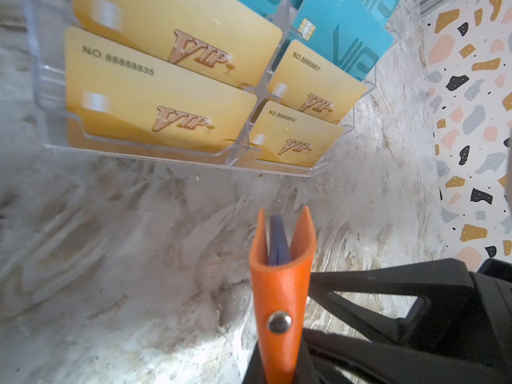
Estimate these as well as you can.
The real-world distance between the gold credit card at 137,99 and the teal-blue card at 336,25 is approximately 124 mm.
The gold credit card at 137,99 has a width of 45 mm.
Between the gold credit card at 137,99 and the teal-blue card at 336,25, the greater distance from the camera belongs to the teal-blue card.
